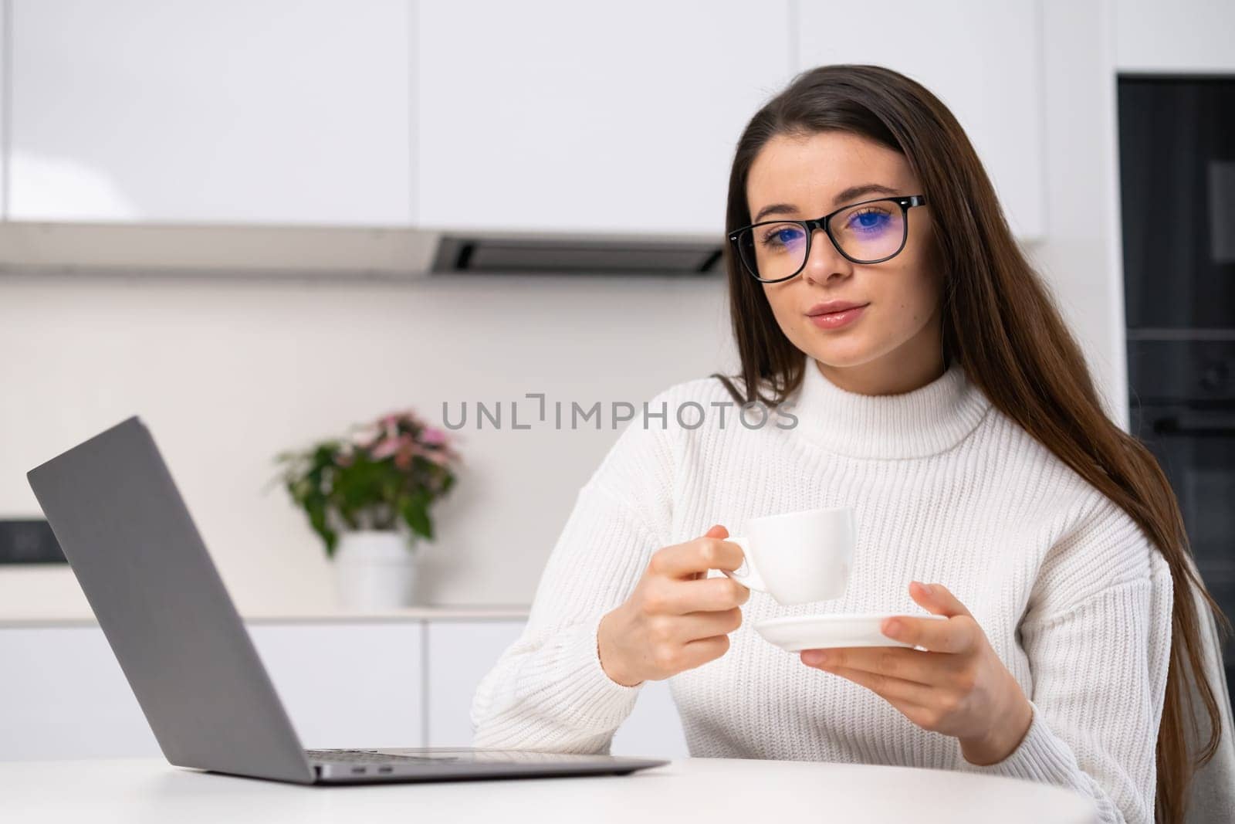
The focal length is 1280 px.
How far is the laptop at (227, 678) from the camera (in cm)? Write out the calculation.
Edge pixels: (92, 436), (610, 776)
Actual span ≈ 38.0 cm
Span in the image = √((610 - 92)² + (776 - 436)²) = 620 px
Depth = focal length × actual span / span in the image = 1280 × 38.0 / 620 = 78.5 cm
